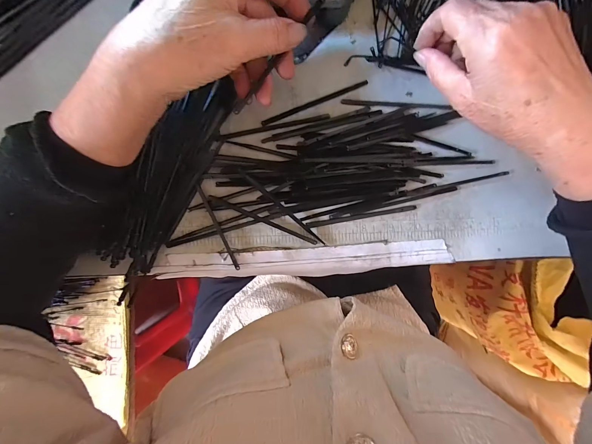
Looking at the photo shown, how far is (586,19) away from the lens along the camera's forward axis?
24.4cm

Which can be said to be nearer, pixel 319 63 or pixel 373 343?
pixel 373 343

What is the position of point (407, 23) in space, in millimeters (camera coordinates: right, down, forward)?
(99, -176, 250)

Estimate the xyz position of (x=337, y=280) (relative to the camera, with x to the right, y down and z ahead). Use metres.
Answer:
(0.063, 0.088, 0.425)

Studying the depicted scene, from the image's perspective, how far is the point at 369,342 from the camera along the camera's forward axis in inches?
8.91

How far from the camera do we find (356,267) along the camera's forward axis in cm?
25.1

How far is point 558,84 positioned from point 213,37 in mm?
203

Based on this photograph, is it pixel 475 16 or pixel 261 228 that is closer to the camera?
pixel 475 16

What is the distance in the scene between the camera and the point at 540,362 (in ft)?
1.72

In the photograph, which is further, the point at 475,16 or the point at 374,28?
the point at 374,28

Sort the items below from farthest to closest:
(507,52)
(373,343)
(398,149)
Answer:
(398,149) > (373,343) > (507,52)

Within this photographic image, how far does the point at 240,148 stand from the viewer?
24.4 cm

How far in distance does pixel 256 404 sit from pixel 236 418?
14 mm

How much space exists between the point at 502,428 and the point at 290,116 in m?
0.26

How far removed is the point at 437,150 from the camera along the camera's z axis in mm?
255

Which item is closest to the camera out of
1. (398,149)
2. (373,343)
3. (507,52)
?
(507,52)

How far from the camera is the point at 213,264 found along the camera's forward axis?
0.24 m

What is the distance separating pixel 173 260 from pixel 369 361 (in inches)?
7.02

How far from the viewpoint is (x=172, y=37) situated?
5.80 inches

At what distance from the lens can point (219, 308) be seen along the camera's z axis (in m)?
0.37

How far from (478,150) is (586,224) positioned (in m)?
0.10

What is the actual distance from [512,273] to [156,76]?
22.65 inches

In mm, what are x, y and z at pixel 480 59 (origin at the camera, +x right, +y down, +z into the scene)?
(116, -102, 177)
